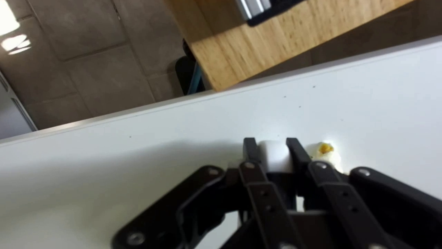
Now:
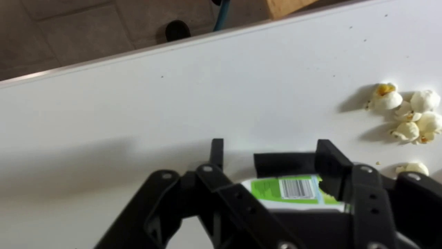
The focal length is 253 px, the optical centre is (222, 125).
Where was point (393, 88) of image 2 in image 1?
[332, 149]
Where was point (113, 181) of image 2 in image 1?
[98, 223]
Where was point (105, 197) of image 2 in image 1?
[92, 237]
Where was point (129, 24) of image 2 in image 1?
[143, 61]
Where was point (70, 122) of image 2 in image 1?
[58, 173]
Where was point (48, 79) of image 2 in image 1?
[39, 138]
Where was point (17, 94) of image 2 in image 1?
[15, 150]
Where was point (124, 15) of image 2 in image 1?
[139, 53]
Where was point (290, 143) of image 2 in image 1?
hidden
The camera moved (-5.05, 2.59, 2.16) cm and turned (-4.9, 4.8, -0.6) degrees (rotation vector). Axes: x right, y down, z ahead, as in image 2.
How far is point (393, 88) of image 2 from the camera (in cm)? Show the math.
In image 1: (332, 149)
Lens distortion: small
With the camera's turn undone = (332, 149) rotated by (4.9, -4.8, 0.6) degrees = (307, 128)
Shift in x = 307 - 393 = -86 px
Pixels from centre = 307 - 222 = 85 px
Depth = (focal length · move right - pixels from centre · move ahead) / shift = (253 · (-5.05) - 85 · 2.16) / (-86) = (-1277.65 - 183.6) / (-86) = -1461.25 / (-86) = 17.0 cm
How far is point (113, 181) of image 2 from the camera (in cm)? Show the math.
In image 1: (98, 223)
Lens distortion: small
With the camera's turn undone = (98, 223) rotated by (4.9, -4.8, 0.6) degrees = (74, 201)
Shift in x = 74 - 113 = -39 px
Pixels from centre = 74 - 222 = -148 px
Depth = (focal length · move right - pixels from centre · move ahead) / shift = (253 · (-5.05) - (-148) · 2.16) / (-39) = (-1277.65 - (-319.68)) / (-39) = -957.97 / (-39) = 24.6 cm
